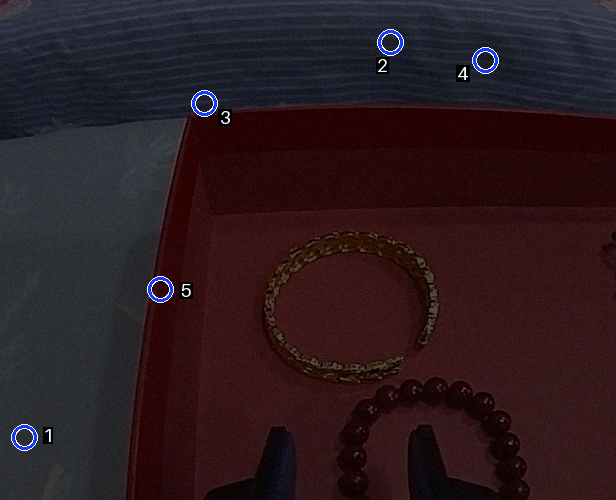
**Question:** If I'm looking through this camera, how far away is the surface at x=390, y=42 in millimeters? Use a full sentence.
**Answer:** Relative to the camera, the surface at x=390, y=42 sits at a depth of 278 mm.

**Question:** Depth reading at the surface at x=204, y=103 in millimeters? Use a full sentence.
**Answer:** Along the camera's viewing axis, the surface at x=204, y=103 is 300 mm out.

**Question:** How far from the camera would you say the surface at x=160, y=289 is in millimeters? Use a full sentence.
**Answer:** The camera is separated from the surface at x=160, y=289 by 136 mm.

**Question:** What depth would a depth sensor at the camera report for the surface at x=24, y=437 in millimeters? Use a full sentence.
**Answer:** The surface at x=24, y=437 is at a depth of 157 mm.

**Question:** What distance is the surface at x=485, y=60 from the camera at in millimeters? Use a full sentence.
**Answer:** Along the camera's viewing axis, the surface at x=485, y=60 is 281 mm out.

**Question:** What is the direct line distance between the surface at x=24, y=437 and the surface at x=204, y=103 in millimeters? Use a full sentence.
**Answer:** The surface at x=24, y=437 and the surface at x=204, y=103 sit about 206 mm from each other.

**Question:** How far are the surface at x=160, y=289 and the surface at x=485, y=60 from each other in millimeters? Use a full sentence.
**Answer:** The surface at x=160, y=289 and the surface at x=485, y=60 are 229 mm apart.

